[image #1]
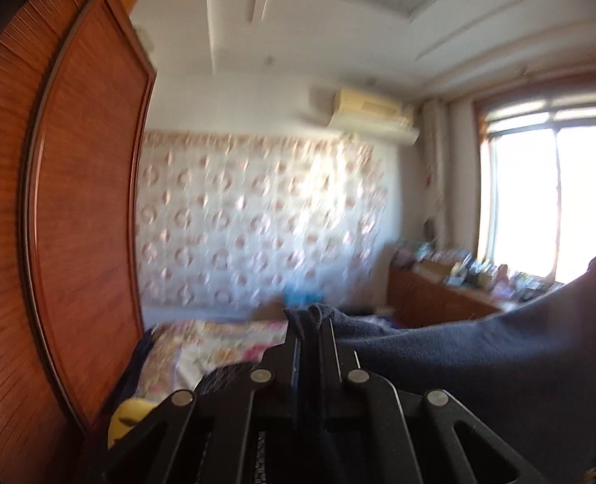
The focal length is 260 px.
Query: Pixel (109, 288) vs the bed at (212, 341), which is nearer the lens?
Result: Looking at pixel (109, 288) and the bed at (212, 341), the camera sits closer to pixel (109, 288).
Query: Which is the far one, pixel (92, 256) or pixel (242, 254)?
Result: Checking pixel (92, 256) against pixel (242, 254), the farther from the camera turns out to be pixel (242, 254).
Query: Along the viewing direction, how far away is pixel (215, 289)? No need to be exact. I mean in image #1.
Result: Measured from the camera, pixel (215, 289) is 7 feet away.
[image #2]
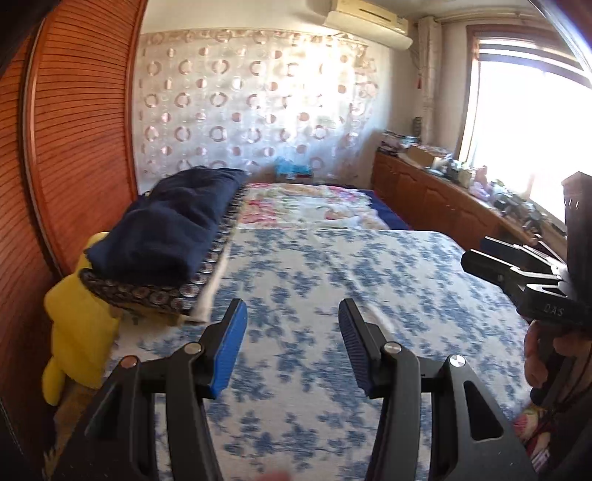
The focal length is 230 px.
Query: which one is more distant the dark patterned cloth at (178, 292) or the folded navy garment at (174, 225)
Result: Between the dark patterned cloth at (178, 292) and the folded navy garment at (174, 225), the more distant from the lens is the folded navy garment.
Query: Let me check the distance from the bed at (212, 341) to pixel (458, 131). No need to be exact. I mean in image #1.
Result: From the bed at (212, 341) to pixel (458, 131) it is 9 feet.
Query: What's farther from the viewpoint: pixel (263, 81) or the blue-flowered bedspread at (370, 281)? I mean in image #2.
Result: In terms of distance to the camera, between pixel (263, 81) and the blue-flowered bedspread at (370, 281) the larger belongs to pixel (263, 81).
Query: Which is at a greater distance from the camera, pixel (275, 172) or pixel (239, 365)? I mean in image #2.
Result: Checking pixel (275, 172) against pixel (239, 365), the farther from the camera turns out to be pixel (275, 172).
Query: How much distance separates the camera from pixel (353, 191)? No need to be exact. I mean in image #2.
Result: The distance between the camera and pixel (353, 191) comes out to 5 feet.
